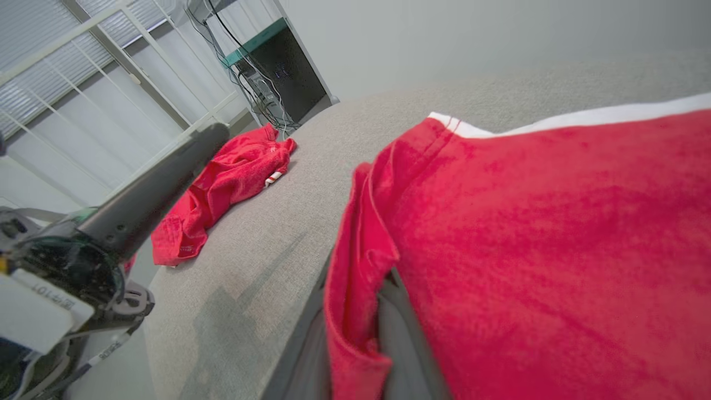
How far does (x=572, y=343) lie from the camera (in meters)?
0.096

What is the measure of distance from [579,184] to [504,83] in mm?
199

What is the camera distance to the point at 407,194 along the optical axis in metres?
0.164

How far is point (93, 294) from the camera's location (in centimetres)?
11.4

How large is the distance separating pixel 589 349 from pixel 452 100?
10.64 inches

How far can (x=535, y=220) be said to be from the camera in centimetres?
12.6

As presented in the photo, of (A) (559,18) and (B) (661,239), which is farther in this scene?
(A) (559,18)

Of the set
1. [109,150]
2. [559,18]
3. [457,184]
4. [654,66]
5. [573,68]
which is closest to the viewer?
[457,184]

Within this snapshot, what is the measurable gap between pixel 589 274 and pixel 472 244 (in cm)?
4.6

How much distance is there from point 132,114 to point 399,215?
2.686 metres

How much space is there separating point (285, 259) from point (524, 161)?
189 mm

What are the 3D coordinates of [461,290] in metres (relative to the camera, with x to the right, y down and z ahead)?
(0.049, 0.032, 0.123)

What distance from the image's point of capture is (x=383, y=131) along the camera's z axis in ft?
1.033

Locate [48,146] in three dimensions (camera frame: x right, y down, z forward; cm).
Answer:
(-205.7, -49.7, 175.7)

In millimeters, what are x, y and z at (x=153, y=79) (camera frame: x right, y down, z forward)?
(-1557, -1097, 2088)

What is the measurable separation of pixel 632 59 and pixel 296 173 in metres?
0.343

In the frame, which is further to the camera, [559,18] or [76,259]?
[559,18]

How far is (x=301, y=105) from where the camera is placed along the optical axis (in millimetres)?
1840

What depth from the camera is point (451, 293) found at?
12.4 cm

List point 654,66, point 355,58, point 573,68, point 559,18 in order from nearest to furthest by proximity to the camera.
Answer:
1. point 654,66
2. point 573,68
3. point 559,18
4. point 355,58

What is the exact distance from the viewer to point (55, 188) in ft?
5.978

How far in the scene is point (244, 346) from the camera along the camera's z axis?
20.4cm
